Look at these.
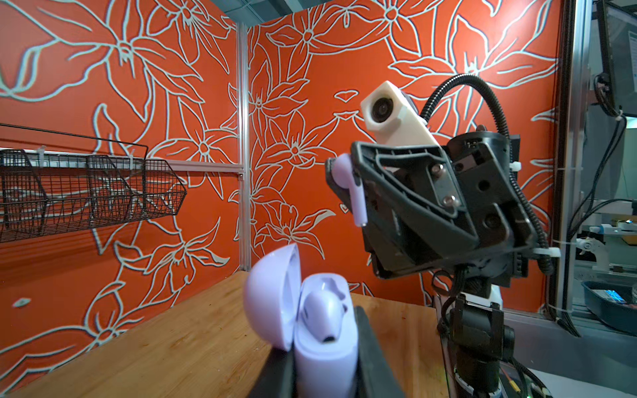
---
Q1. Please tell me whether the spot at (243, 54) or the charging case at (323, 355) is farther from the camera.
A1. The spot at (243, 54).

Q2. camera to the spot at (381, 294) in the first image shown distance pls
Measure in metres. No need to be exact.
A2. 0.77 m.

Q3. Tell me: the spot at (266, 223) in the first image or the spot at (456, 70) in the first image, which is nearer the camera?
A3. The spot at (456, 70) in the first image.

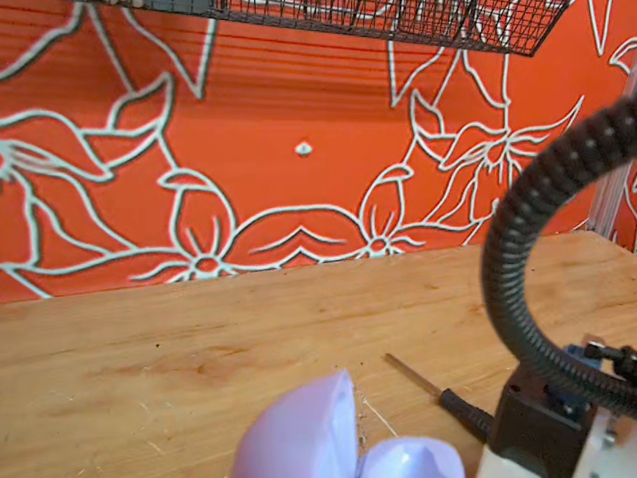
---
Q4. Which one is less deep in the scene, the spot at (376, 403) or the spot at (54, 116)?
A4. The spot at (376, 403).

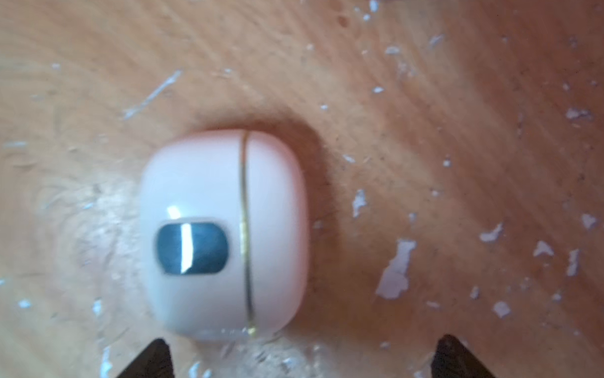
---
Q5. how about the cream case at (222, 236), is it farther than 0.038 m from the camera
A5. Yep.

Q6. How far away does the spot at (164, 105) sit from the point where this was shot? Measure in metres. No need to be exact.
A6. 0.10 m.

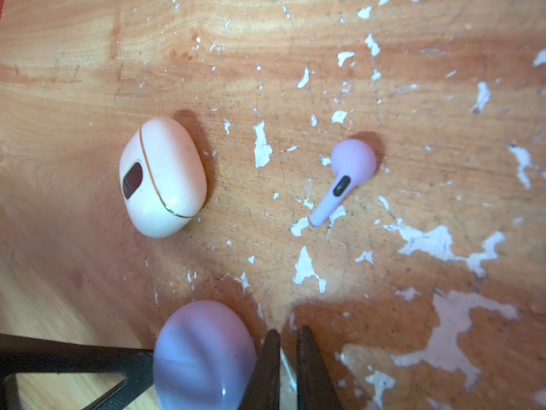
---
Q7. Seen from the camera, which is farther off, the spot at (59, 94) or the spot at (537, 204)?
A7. The spot at (59, 94).

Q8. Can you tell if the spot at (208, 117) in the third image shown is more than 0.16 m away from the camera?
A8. Nope.

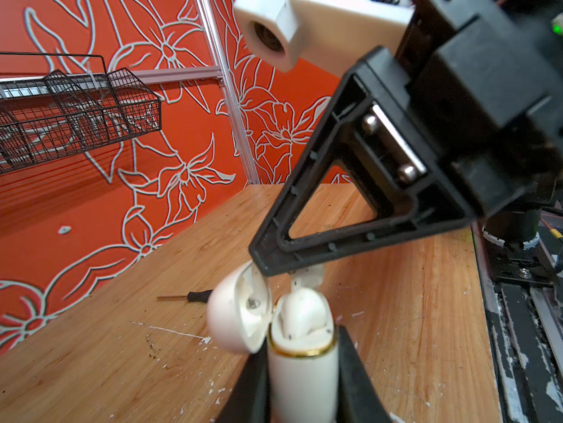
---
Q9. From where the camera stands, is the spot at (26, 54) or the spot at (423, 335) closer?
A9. The spot at (423, 335).

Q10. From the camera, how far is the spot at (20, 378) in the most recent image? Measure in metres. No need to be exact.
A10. 0.40 m.

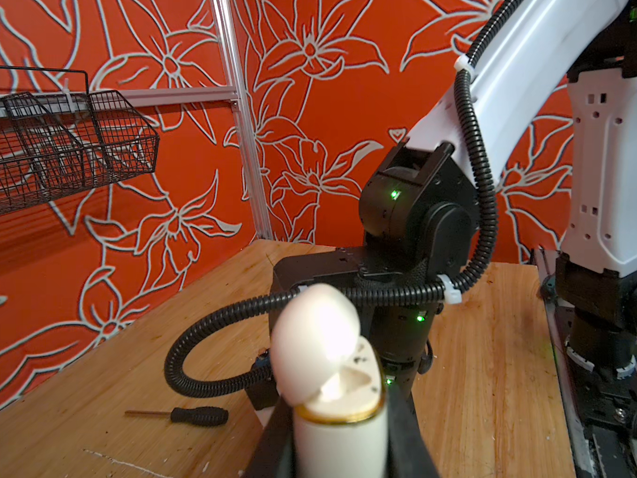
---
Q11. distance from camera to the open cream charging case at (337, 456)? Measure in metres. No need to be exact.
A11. 0.07 m.

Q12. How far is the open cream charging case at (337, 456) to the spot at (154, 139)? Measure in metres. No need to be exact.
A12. 0.56 m.

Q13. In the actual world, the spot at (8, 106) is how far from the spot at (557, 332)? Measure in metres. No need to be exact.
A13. 0.84 m.

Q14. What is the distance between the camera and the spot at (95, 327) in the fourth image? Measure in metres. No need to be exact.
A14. 0.18 m.

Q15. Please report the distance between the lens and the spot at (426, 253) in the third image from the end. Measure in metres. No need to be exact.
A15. 0.08 m.

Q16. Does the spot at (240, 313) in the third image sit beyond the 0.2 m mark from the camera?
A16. Nope.

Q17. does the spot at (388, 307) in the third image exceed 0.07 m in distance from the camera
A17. Yep.

